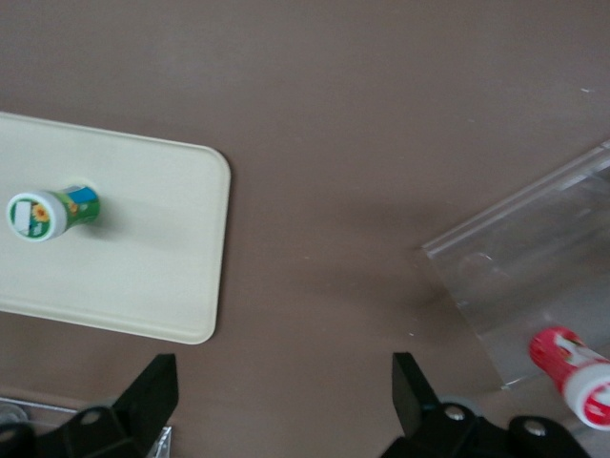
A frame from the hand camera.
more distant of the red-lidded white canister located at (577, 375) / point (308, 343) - point (308, 343)
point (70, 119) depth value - 44.1cm
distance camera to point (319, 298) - 48.3cm
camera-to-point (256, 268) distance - 47.7cm
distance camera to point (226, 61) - 41.5cm
